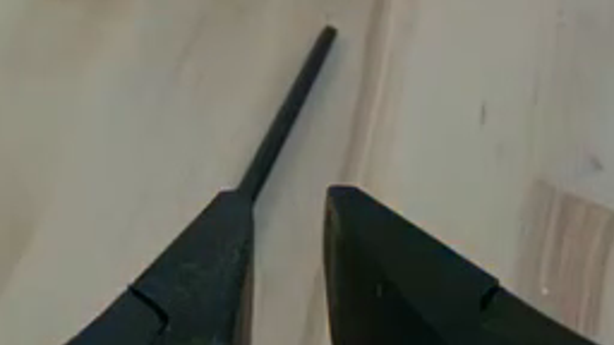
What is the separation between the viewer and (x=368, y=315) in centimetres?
8.7

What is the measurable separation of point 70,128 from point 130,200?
27 mm

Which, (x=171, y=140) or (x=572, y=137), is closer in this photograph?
(x=171, y=140)

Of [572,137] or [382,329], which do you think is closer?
[382,329]

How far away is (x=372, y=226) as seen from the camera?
0.094m

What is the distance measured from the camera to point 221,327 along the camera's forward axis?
0.068 meters

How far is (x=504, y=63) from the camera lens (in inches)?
10.75

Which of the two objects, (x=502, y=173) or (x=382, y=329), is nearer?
(x=382, y=329)

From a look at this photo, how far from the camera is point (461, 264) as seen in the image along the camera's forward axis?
0.084m

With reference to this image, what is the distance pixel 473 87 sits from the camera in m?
0.263

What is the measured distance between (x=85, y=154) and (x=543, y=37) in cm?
17.0

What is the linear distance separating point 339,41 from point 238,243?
17.7 cm

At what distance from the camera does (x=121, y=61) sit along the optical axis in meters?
0.228

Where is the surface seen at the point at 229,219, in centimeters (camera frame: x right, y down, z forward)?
(-1.0, 0.5, 9.4)

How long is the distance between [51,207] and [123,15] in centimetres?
6.9

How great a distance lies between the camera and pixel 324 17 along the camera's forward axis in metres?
0.259

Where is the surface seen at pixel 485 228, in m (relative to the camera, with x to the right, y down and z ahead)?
(0.051, 0.016, 0.238)

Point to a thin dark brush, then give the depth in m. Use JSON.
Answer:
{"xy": [281, 113], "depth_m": 0.235}
